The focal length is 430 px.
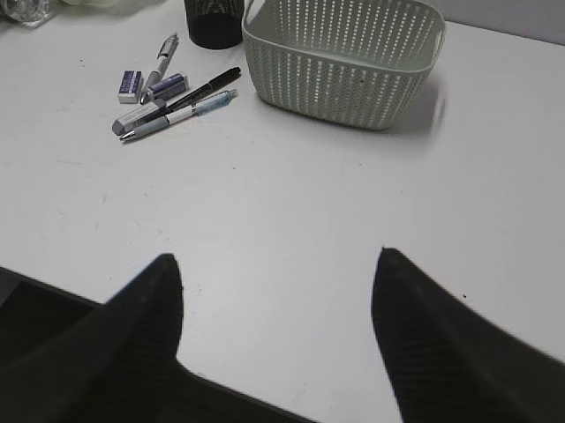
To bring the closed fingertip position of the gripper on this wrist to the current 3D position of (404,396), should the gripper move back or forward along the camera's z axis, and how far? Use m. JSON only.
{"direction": "back", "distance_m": 0.021}

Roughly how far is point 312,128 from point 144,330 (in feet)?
1.39

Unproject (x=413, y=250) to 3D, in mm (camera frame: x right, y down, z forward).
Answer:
(119, 50, 398)

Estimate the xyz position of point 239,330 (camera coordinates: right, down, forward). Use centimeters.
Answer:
(-3.5, 10.8, 34.6)

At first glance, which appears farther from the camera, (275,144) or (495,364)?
(275,144)

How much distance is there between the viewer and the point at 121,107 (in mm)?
504

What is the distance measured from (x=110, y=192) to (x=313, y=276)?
21.5cm

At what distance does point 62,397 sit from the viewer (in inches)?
2.37

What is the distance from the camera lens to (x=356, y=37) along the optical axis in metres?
0.55

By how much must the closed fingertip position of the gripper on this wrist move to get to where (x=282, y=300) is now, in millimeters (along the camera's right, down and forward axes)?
(0, 63, 241)

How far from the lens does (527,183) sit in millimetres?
456

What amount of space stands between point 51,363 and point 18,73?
1.880 feet

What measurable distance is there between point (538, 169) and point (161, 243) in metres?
0.40

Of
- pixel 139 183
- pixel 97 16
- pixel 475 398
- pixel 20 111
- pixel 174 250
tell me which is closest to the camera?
pixel 475 398

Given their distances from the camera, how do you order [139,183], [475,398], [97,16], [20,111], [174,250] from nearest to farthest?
[475,398] < [174,250] < [139,183] < [20,111] < [97,16]

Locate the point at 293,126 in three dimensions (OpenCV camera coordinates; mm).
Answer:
(11, -80, 496)

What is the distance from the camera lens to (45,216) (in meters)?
0.41

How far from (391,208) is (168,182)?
22.4 centimetres

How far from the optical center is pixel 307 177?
448 mm

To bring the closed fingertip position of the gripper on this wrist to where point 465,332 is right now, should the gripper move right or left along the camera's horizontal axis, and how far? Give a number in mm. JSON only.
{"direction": "right", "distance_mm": 34}

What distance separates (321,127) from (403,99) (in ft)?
0.32

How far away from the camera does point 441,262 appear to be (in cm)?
39.2

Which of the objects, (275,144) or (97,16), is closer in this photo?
(275,144)

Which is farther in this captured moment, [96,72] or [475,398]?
[96,72]

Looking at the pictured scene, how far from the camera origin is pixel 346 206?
0.43 metres

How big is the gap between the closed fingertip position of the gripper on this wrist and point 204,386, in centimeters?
25.5

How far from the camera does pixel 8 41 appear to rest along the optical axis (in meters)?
0.57
